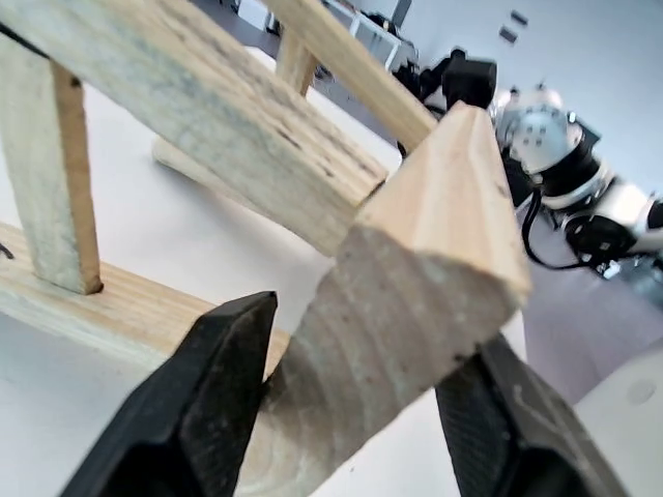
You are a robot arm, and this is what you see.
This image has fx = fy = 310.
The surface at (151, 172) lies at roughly 276 mm from the camera.
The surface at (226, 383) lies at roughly 63 mm from the camera.
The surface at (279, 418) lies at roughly 80 mm from the camera.
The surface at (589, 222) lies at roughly 330 mm from the camera.
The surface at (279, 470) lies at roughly 87 mm from the camera.
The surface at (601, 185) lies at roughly 324 mm from the camera.
